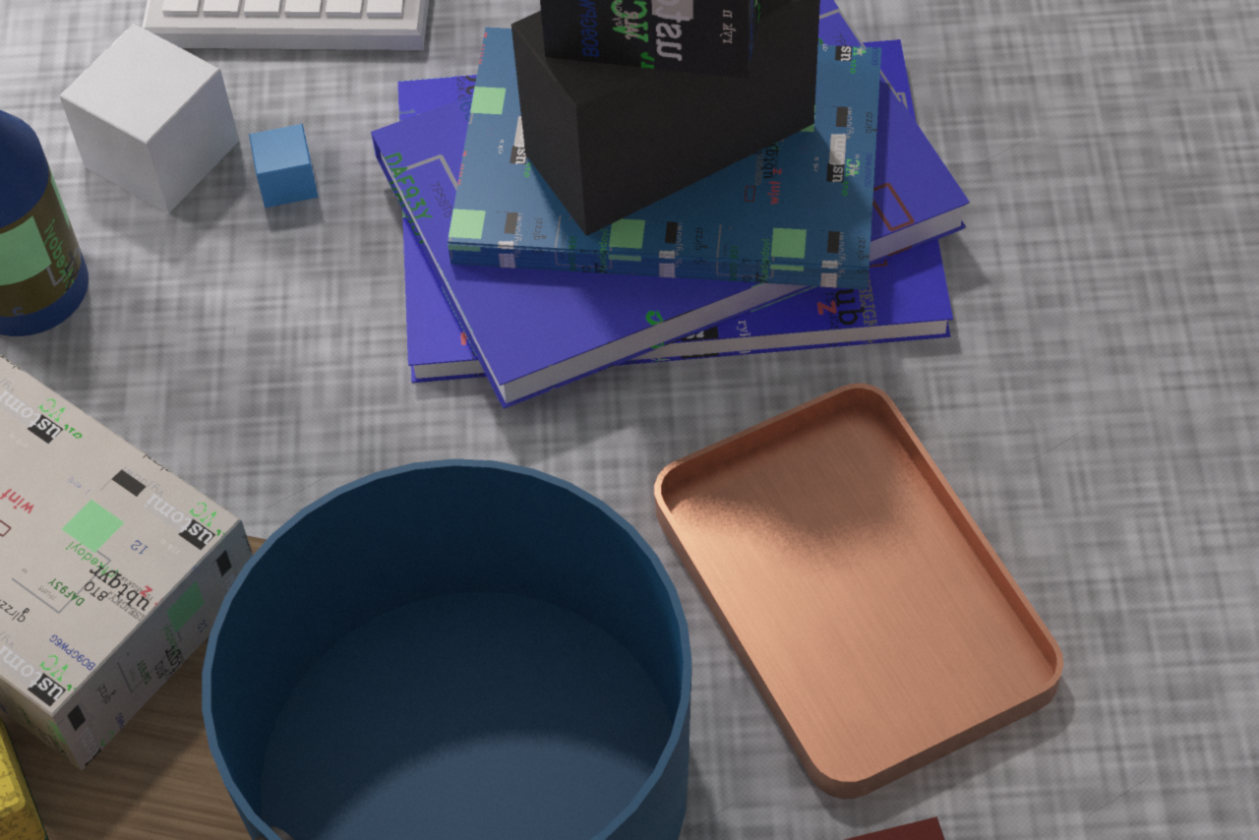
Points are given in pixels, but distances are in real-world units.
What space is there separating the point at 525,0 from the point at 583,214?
18.8cm

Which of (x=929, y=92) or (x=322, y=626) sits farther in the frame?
(x=929, y=92)

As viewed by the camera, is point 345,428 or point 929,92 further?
point 929,92

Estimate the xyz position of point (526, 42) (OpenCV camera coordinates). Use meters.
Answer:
(-0.040, -0.148, 0.941)

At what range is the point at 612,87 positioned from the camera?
927 millimetres

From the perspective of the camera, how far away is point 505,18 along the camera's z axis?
1.121 meters

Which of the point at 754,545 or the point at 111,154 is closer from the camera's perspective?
the point at 754,545

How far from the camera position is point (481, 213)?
1000mm

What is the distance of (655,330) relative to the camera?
3.251 ft

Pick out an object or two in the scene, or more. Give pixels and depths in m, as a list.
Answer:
- box (659, 116): 0.955 m
- block (283, 165): 1.046 m

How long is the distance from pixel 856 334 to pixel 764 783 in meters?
0.206

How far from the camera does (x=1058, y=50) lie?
1.098 m

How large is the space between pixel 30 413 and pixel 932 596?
1.192ft

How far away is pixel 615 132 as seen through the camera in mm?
947

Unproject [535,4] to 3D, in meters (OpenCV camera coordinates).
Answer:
(-0.044, -0.195, 1.125)

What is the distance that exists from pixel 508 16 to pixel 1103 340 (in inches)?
12.57

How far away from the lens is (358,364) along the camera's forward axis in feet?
3.337

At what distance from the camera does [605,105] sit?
0.931 meters
